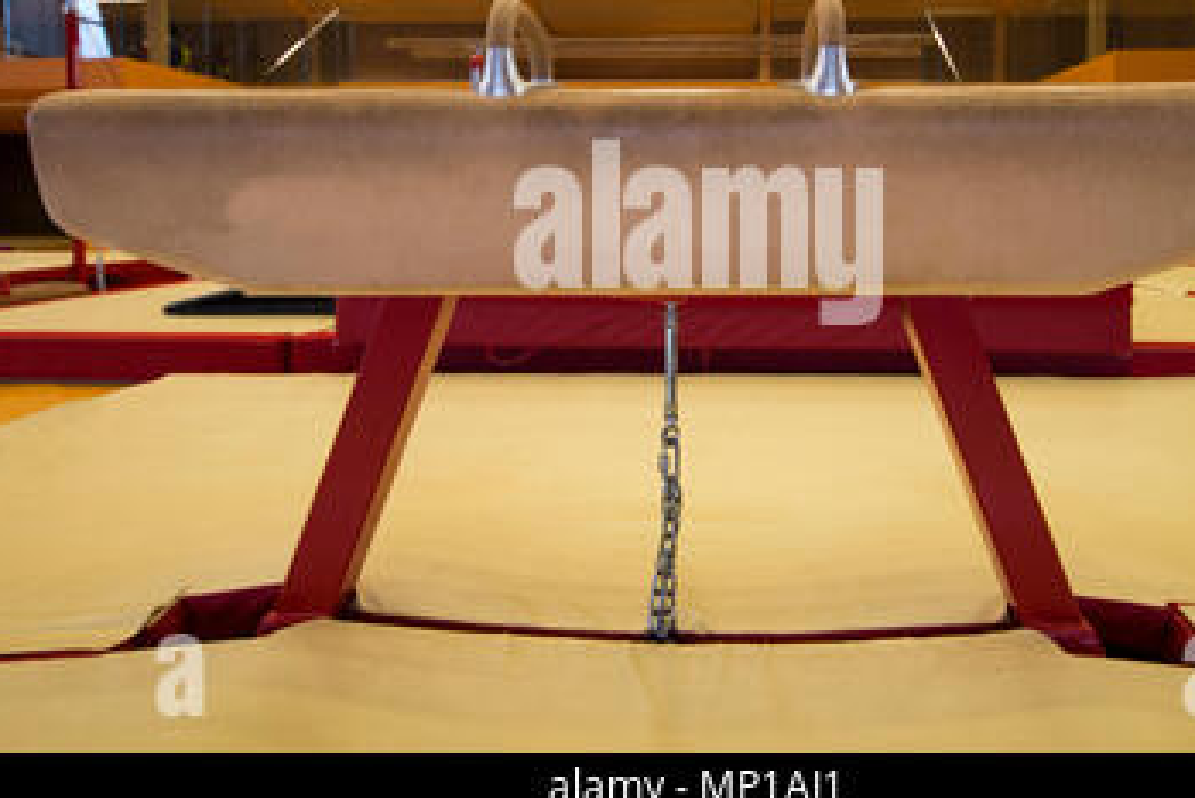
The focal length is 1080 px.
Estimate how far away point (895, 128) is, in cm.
128.6
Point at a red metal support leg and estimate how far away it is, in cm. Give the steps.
Position in the image: (994, 470)
Edges: (926, 299), (1073, 652)
Span in the image = sqrt((1073 - 926)^2 + (652 - 299)^2) = 382 px
True span: about 52.3 cm
Distance from the camera = focal length * true span / span in the image = 1080 * 52.3 / 382 = 147.9 cm
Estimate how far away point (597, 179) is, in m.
1.294
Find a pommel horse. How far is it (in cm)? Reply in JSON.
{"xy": [463, 231], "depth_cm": 133.0}
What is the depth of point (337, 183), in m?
1.304
